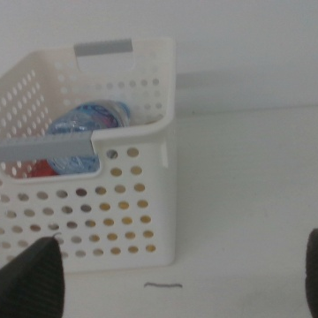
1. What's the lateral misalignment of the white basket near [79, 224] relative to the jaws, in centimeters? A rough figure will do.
Left by 8 centimeters.
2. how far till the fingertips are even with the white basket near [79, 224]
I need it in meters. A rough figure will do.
~0.19 meters.
